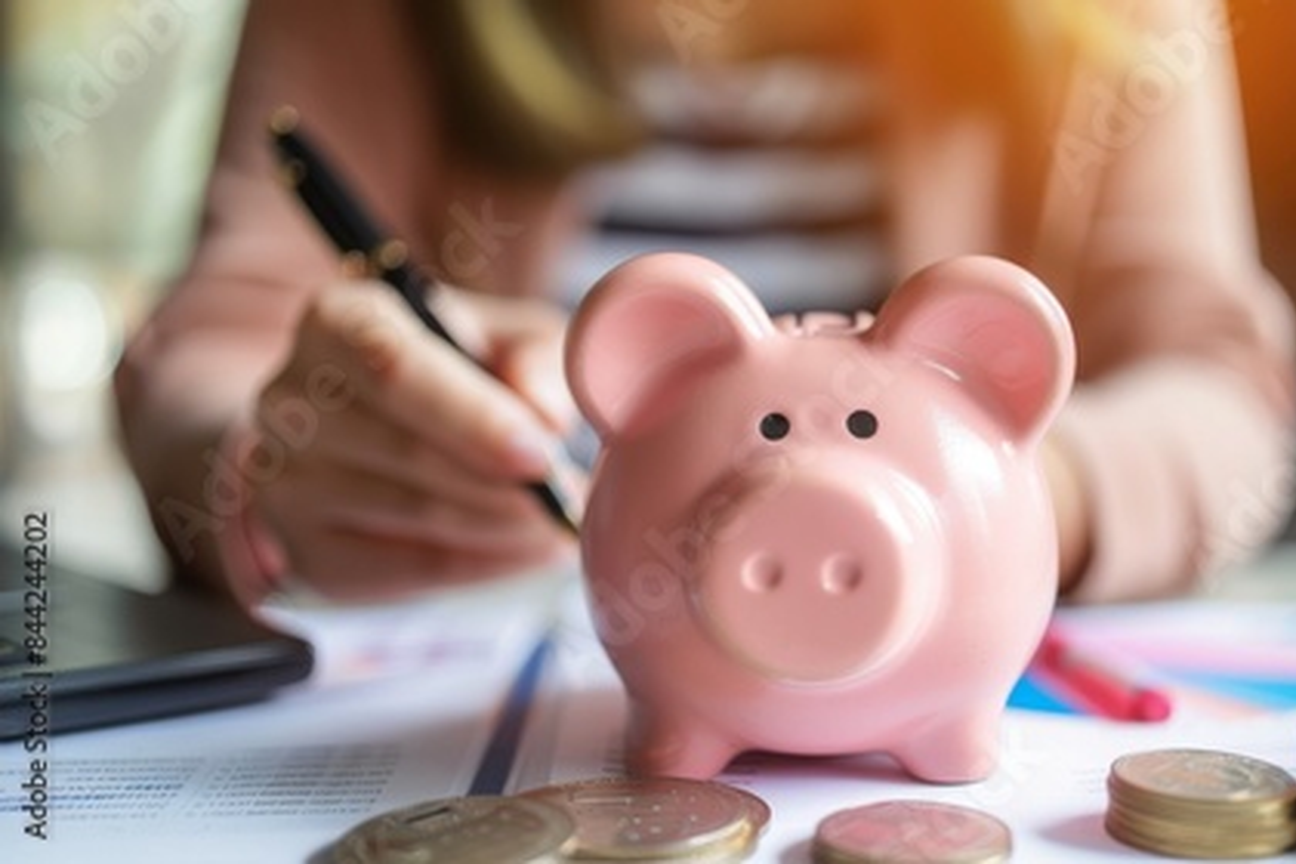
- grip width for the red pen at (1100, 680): 11 mm
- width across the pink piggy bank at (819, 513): 74 mm
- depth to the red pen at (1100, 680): 433 mm
